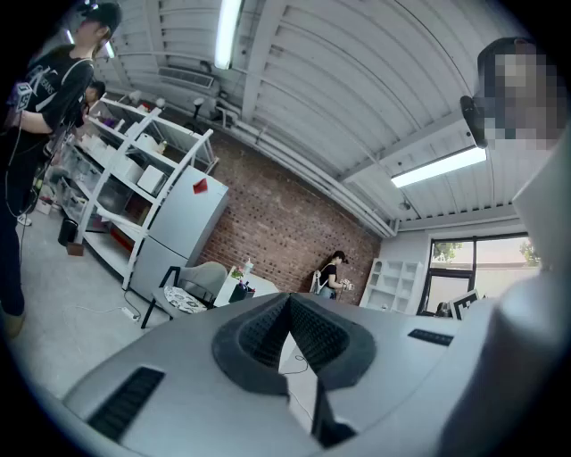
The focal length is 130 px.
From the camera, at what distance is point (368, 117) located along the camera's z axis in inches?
48.52

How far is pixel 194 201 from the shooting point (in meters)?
1.206

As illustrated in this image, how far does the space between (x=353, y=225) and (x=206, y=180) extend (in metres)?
2.767

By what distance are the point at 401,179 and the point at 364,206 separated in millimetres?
909

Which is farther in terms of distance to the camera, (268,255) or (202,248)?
(268,255)

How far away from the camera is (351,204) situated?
2.403 m

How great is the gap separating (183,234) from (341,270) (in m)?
2.633

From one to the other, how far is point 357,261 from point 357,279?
0.398 meters

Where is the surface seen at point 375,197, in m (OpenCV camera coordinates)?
(1.836, -0.612, 2.504)

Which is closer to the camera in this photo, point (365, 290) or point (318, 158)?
point (318, 158)

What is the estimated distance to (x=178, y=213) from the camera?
3.728 ft

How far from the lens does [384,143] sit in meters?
1.431

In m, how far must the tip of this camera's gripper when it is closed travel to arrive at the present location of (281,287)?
2.160

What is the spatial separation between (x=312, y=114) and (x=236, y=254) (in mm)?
2272

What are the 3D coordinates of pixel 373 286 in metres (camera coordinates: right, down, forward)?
(1.806, 1.267, 2.419)

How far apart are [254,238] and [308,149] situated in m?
1.780

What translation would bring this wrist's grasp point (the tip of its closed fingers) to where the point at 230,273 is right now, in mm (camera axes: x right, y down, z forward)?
(-585, 422, 1160)

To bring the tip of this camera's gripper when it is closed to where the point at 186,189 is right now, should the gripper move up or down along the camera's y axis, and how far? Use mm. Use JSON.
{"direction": "up", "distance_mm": 438}

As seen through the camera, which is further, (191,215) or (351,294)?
(351,294)

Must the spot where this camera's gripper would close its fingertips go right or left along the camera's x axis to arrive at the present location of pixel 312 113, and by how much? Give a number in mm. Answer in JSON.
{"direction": "right", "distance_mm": 339}

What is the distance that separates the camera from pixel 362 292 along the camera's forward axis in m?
2.675

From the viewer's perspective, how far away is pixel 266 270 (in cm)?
200.8

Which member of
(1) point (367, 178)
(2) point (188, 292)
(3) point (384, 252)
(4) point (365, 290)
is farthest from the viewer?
(3) point (384, 252)

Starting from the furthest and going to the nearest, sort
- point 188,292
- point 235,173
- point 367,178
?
point 367,178, point 235,173, point 188,292

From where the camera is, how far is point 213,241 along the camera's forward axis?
177.5 centimetres

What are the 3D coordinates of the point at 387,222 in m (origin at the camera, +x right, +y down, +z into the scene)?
(2.536, -0.105, 2.958)

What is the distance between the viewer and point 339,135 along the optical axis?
167.1cm
